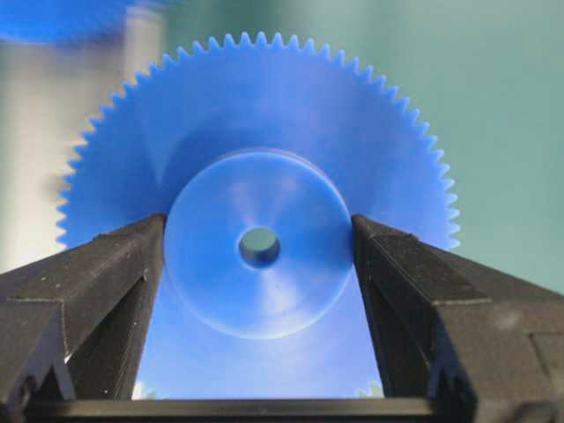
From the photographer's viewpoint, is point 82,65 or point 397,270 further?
point 82,65

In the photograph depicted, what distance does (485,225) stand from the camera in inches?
12.24

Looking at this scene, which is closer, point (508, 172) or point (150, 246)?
point (150, 246)

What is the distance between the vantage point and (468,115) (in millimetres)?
309

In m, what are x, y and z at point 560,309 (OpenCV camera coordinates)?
(0.047, 0.017, 0.091)

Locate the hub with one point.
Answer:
[257,242]

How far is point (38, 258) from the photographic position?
0.286m

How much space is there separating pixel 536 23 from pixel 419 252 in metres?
0.247

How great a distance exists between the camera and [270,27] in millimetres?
297

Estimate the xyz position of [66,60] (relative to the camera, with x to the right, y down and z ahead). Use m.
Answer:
(-0.105, -0.076, 0.287)

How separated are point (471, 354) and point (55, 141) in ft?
0.821

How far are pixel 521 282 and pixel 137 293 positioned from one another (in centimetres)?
9.1

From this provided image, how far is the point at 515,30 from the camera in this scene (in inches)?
12.20

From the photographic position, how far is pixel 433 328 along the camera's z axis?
0.318 feet

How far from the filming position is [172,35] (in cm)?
29.2

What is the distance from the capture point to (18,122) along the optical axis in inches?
11.21

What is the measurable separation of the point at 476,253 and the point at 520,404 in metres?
0.247

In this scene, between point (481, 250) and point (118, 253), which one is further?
point (481, 250)
